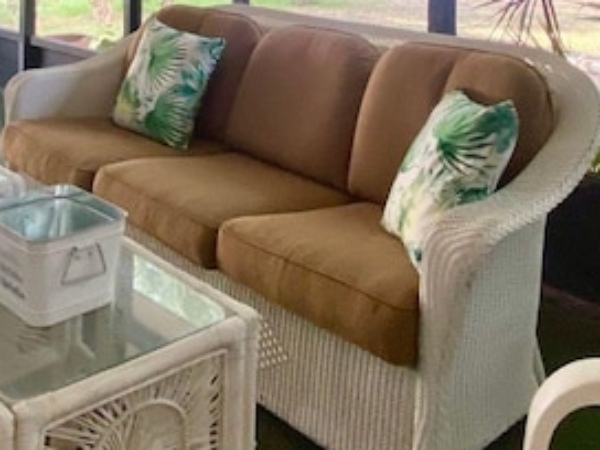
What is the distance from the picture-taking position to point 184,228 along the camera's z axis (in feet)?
7.86

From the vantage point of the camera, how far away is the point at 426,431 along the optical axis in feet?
6.11

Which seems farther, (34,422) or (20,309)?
(20,309)

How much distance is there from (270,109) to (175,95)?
1.11 feet

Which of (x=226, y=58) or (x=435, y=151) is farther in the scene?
(x=226, y=58)

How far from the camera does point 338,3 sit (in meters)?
4.02

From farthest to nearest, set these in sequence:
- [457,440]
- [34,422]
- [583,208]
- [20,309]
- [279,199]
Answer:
[583,208] → [279,199] → [457,440] → [20,309] → [34,422]

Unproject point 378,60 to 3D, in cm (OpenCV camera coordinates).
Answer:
(21, -44, 265)

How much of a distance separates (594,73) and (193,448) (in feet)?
5.76

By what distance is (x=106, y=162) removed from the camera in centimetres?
285

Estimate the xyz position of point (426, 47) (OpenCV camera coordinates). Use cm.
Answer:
(32, -45, 247)

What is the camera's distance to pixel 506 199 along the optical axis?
1902mm

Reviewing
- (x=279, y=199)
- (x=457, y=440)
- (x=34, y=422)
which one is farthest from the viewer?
(x=279, y=199)

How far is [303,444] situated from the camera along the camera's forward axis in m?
2.24

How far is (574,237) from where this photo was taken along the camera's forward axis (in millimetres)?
2979

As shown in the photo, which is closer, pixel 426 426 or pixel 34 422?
pixel 34 422

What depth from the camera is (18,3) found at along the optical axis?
20.9 ft

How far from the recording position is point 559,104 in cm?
220

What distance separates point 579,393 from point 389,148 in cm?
126

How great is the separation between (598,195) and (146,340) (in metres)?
1.75

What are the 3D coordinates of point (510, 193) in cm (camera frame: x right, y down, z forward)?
(41, -6, 194)

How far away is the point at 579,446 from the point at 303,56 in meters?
1.32

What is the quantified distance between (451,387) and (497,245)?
0.94 feet
